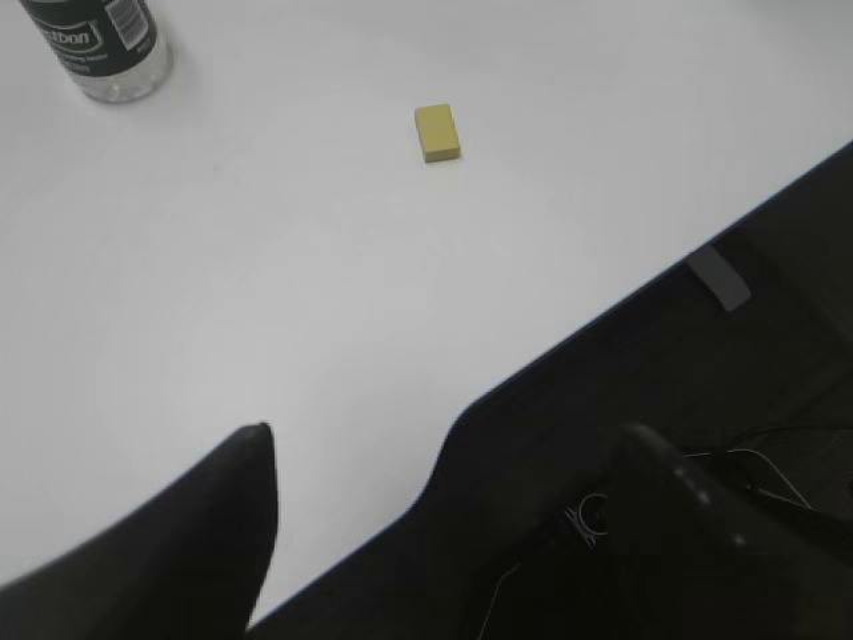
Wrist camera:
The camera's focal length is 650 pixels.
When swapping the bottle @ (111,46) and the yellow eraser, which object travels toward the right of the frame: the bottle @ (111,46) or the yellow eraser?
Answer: the bottle
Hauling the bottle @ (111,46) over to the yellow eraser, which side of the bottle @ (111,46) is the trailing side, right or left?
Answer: left
